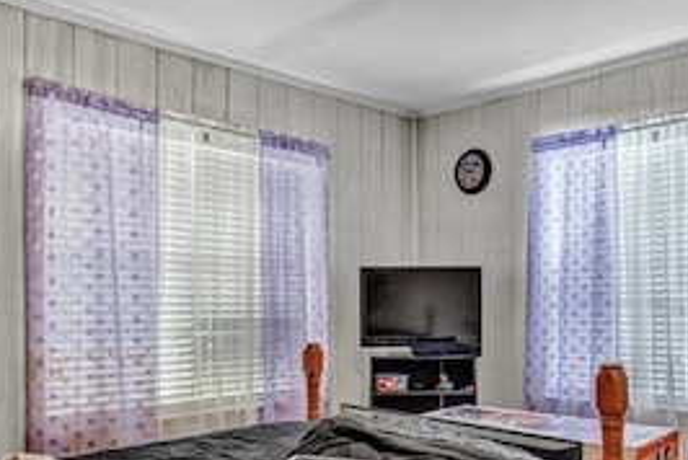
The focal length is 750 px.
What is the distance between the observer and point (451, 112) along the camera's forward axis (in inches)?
201

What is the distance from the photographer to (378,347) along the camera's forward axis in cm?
458

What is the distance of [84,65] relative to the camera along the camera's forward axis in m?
3.68

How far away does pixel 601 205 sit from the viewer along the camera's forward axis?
162 inches

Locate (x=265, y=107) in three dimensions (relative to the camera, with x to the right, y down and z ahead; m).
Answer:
(-0.43, -0.68, 4.43)

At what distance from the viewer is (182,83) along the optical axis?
4043 millimetres

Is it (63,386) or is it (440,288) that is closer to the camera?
(63,386)

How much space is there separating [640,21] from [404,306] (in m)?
1.98

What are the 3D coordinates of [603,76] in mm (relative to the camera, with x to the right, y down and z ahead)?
(1492, -862, 4268)

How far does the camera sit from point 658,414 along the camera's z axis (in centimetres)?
378

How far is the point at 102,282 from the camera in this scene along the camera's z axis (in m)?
3.57

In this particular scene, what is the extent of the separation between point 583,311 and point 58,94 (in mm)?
2905

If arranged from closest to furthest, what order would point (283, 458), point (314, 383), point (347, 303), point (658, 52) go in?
point (283, 458), point (314, 383), point (658, 52), point (347, 303)

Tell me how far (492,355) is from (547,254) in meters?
0.77

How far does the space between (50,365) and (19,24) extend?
150cm

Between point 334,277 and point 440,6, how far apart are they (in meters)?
1.81

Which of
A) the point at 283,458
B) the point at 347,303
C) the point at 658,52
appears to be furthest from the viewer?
the point at 347,303

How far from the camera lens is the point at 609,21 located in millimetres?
3609

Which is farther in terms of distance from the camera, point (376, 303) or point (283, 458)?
point (376, 303)

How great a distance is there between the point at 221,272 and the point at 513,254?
1823 millimetres

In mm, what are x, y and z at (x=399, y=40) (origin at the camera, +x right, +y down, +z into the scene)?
(301, -955, 3939)

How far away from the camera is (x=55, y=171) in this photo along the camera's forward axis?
3486 mm
